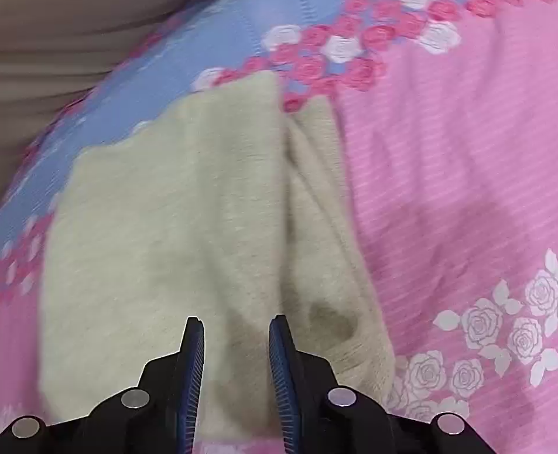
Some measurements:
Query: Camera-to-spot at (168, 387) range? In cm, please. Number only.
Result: 7.6
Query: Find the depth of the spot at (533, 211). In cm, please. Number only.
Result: 15.4
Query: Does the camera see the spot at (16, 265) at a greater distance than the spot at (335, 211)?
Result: yes
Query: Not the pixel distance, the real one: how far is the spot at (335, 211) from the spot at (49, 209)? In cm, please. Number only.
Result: 41.9
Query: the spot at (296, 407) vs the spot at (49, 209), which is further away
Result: spot at (49, 209)
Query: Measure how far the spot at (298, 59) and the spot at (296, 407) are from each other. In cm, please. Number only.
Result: 26.9
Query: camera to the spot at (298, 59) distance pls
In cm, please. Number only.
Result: 27.6
